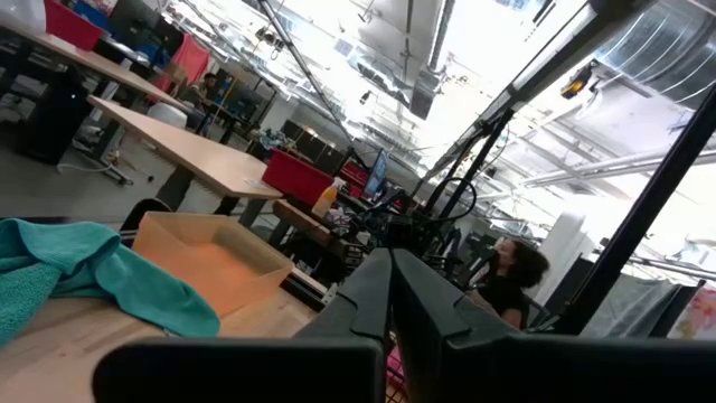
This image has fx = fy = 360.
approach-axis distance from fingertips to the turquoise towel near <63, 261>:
8.6 inches.
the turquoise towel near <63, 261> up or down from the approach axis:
Down.
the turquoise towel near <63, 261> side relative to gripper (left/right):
Left.
